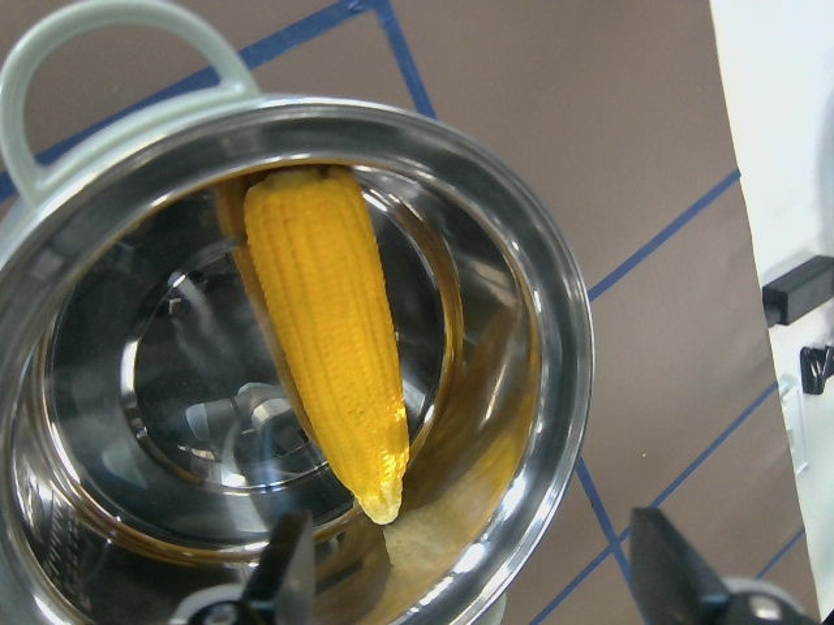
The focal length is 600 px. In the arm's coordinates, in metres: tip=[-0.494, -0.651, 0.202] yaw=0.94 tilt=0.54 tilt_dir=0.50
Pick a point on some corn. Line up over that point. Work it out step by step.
Corn: pixel (314, 253)
Spot straight below the gripper: (325, 379)
Error right in the picture ≈ -0.002 m
Error up in the picture ≈ 0.055 m
Picture right, in the arm's axes = (cos(yaw), sin(yaw)) = (cos(0.94), sin(0.94)) = (0.590, 0.808)
Picture up, in the arm's axes = (-sin(yaw), cos(yaw)) = (-0.808, 0.590)
Move = error right × picture right + error up × picture up = -0.002 × (0.590, 0.808) + 0.055 × (-0.808, 0.590) = (-0.046, 0.031) m
New position = tip + move = (-0.494, -0.651) + (-0.046, 0.031) = (-0.540, -0.620) m
Length of the move = √((-0.046)² + 0.031²) = 0.055 m
Lined up to begin with (within 0.02 m)? 0.055 ≥ 0.02, so no
